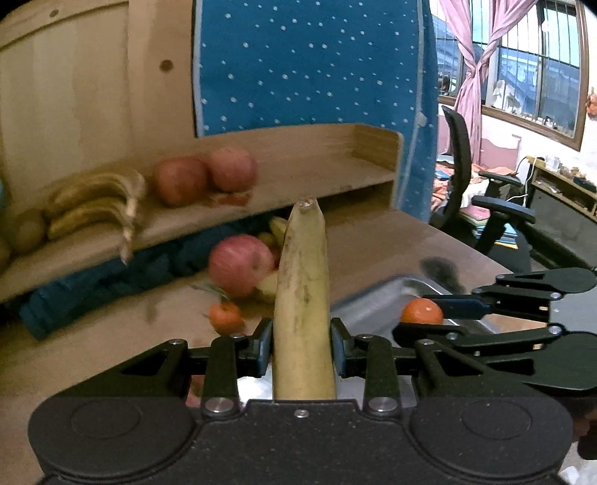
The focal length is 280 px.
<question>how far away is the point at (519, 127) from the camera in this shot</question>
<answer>about 158.6 cm</answer>
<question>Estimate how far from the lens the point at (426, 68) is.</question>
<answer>about 43.7 cm</answer>
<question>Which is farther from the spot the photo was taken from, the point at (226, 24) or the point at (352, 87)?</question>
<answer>the point at (352, 87)</answer>
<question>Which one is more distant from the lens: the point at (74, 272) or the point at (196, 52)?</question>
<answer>the point at (196, 52)</answer>
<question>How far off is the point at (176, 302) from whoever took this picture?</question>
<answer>about 27.9 cm</answer>
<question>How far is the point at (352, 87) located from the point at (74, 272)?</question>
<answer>about 51.2 cm</answer>
